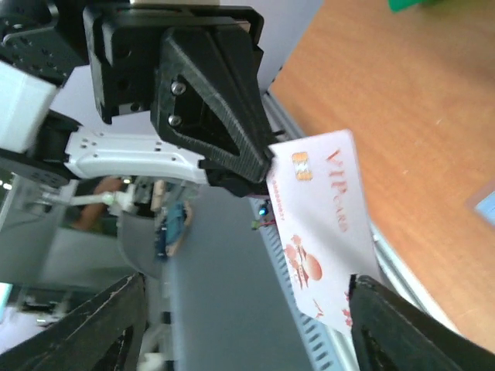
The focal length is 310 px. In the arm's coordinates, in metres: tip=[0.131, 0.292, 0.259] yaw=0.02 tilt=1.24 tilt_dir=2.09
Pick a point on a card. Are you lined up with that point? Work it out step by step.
Card: at (321, 224)
Where the gripper would land if it went straight down: right of the picture
Error right in the picture ≈ 0.006 m (measured parallel to the ground, though from here the point appears left of the landing spot)
Error up in the picture ≈ 0.029 m
Picture right, in the arm's axes = (cos(yaw), sin(yaw)) = (cos(0.02), sin(0.02)) = (1.000, 0.020)
Picture up, in the arm's axes = (-sin(yaw), cos(yaw)) = (-0.020, 1.000)
Move = error right · picture right + error up · picture up = 0.006 · (1.000, 0.020) + 0.029 · (-0.020, 1.000) = (0.005, 0.029) m
Goal = tip + move = (0.131, 0.292) + (0.005, 0.029) = (0.136, 0.321) m
Distance to move = √(0.005² + 0.029²) = 0.029 m
Lined up (within 0.02 m)? 0.029 ≥ 0.02, so no
